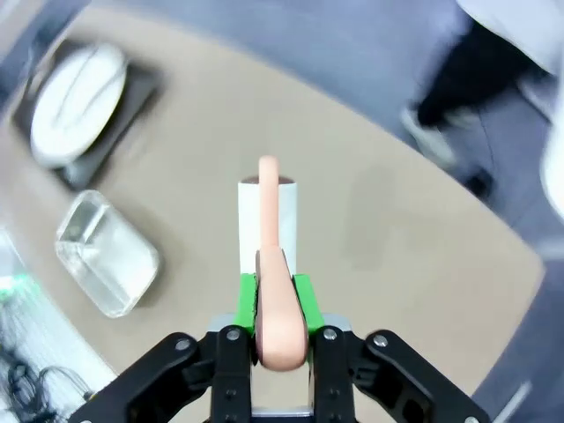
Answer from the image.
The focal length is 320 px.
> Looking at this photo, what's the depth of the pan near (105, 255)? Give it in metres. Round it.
0.48 m from the camera.
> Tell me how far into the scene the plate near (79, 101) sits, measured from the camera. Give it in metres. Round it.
Around 0.53 m.
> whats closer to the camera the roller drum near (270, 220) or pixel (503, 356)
That's the roller drum near (270, 220).
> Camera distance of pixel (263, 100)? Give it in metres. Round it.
About 0.50 m.
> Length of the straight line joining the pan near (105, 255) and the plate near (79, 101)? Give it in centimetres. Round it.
I'd say 32 cm.
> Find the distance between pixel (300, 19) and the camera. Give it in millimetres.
Estimated at 1485 mm.
